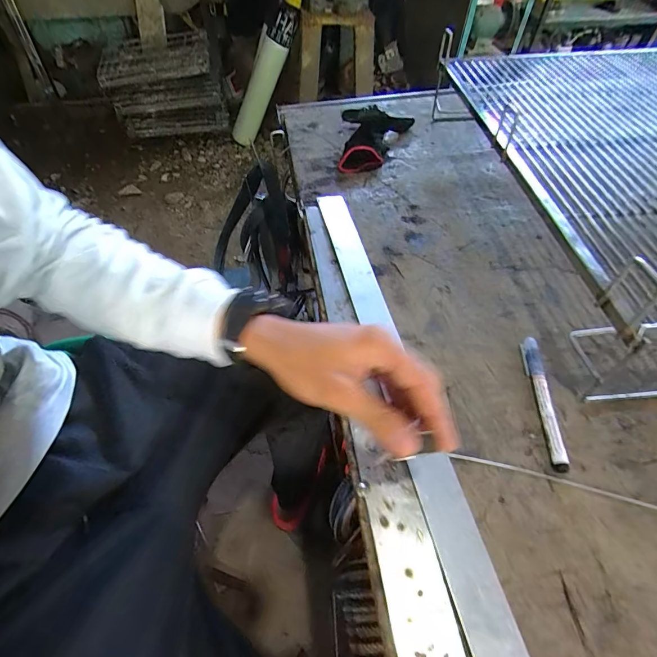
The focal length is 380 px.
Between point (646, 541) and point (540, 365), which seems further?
point (540, 365)

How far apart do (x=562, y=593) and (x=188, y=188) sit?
2.277 meters

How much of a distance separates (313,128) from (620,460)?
0.692 m

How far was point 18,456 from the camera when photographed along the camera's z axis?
34.9cm

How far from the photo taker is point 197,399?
1.572 feet

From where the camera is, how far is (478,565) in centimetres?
29.1

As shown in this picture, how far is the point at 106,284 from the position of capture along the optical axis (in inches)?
12.24

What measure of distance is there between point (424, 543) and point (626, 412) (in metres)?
0.238

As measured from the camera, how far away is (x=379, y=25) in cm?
206.5

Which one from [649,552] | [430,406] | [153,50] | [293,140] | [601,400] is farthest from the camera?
[153,50]

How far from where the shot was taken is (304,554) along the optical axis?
91.7 centimetres

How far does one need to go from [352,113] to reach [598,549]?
689 mm

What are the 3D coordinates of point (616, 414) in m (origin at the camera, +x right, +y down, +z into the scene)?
(0.278, 0.083, 0.367)

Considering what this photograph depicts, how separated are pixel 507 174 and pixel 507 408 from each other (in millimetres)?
415

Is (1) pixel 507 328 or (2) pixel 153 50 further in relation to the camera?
(2) pixel 153 50

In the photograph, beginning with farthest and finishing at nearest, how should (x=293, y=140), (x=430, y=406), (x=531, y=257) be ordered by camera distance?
(x=293, y=140), (x=531, y=257), (x=430, y=406)

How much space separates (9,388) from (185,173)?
2.049m

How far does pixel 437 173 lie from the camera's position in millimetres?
622

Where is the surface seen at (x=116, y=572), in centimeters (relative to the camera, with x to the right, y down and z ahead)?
(-18.8, 21.7, 33.8)

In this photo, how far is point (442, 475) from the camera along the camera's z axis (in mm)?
329

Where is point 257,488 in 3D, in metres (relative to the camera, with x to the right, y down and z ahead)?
(-0.198, 0.446, 1.060)

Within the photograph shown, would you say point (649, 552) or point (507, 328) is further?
point (507, 328)

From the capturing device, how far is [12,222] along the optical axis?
0.276m
